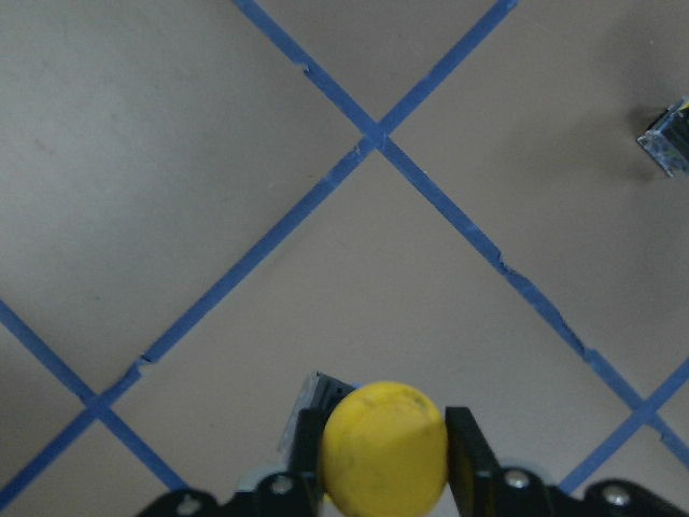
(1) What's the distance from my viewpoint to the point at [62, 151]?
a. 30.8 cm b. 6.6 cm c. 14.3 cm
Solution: a. 30.8 cm
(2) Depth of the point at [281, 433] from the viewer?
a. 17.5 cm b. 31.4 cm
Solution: b. 31.4 cm
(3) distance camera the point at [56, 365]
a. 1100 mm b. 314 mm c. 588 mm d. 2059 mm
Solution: b. 314 mm
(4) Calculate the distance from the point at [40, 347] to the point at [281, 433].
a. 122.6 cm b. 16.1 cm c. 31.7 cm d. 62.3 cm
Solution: b. 16.1 cm
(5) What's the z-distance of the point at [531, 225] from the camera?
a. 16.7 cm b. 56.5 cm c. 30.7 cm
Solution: c. 30.7 cm
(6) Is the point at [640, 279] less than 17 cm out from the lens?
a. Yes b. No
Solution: b. No
